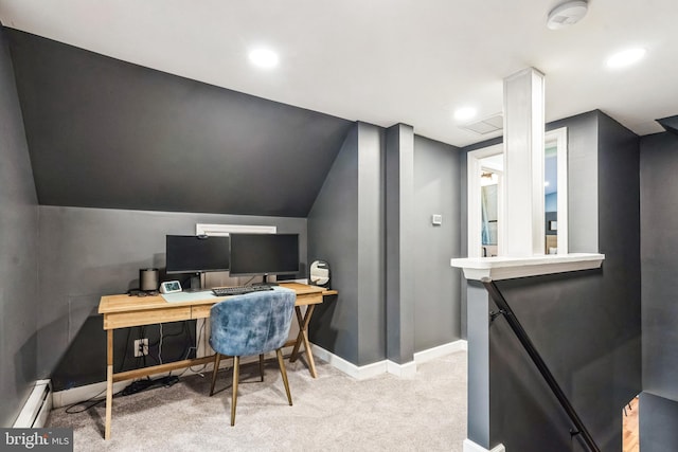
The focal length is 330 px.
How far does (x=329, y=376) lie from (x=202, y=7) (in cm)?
286

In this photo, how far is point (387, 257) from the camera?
3236 millimetres

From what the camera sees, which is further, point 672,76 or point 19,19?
point 672,76

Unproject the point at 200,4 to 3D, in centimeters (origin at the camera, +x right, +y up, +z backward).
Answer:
(-65, 104, -157)

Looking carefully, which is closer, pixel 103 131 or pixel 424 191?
pixel 103 131

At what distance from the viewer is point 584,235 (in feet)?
9.30

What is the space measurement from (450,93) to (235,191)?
204 centimetres

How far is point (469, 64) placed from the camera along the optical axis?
2113 mm

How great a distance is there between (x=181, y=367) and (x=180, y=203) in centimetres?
138

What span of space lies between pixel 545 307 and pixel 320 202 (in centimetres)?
222

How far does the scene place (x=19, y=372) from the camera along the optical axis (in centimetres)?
200

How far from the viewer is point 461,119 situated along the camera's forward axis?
3072 mm

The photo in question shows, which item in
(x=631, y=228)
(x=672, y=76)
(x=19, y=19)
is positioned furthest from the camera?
(x=631, y=228)

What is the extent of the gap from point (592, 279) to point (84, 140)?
3974 mm

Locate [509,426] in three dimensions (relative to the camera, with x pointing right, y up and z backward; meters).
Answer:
(0.99, -1.16, -1.95)

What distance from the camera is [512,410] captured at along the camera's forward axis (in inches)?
77.9

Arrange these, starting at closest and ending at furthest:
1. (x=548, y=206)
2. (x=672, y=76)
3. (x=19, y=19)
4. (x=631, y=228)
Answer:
(x=19, y=19)
(x=672, y=76)
(x=631, y=228)
(x=548, y=206)

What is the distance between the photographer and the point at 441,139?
146 inches

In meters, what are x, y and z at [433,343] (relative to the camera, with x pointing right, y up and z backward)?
(1.03, -1.28, -3.64)

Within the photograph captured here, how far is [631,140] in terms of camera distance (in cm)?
340

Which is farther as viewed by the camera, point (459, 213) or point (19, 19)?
point (459, 213)

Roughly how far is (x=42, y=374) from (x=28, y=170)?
4.78 ft

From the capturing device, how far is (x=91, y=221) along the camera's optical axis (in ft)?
8.73
